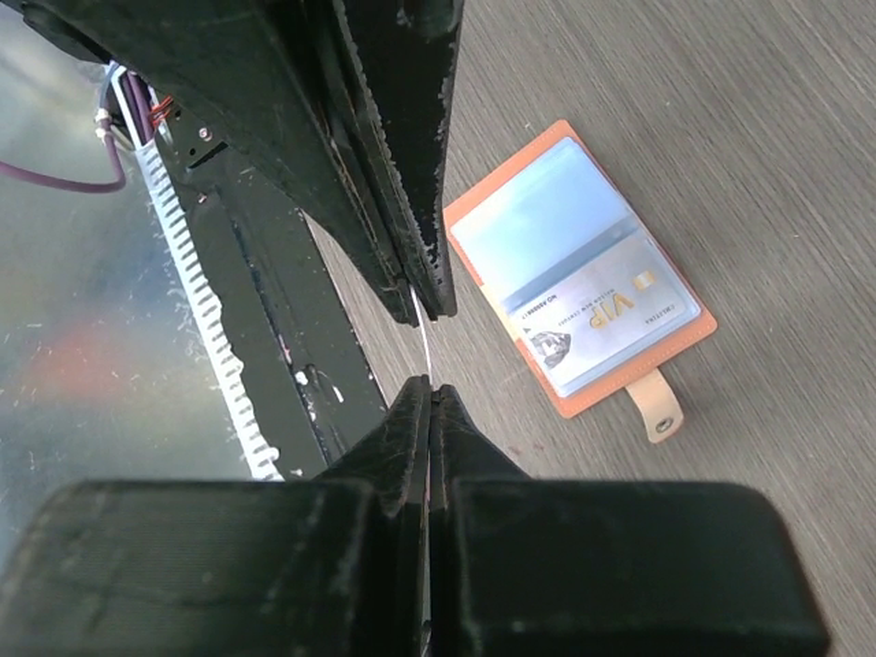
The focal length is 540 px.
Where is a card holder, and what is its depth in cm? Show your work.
Location: (537, 237)
Endpoints: (493, 173), (681, 423)
Apparent span = √((681 − 493)² + (423 − 173)²) = 313 px
Physical span ≈ 19.1 cm
Depth = focal length × physical span ÷ apparent span = 540 × 19.1 ÷ 313 = 33.0 cm
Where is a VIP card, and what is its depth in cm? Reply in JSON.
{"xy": [609, 315], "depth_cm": 31.8}
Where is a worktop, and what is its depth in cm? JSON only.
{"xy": [767, 123], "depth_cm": 30.0}
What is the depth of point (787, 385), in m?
0.289
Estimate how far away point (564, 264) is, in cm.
32.9
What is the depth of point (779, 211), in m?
0.295
